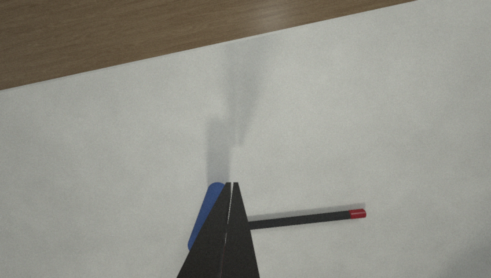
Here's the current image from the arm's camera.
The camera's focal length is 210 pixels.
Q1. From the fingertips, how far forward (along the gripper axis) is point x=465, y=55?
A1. About 3.3 centimetres along the axis.

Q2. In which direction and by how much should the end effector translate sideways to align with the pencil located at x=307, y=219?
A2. I'd say 6.9 centimetres right.

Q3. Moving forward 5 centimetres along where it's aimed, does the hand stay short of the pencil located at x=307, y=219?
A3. no

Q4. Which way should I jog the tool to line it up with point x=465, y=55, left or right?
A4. Confirmed: right.

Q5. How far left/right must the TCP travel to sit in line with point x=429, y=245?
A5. Looks like 19.8 centimetres right.

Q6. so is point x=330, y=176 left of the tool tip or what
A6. no

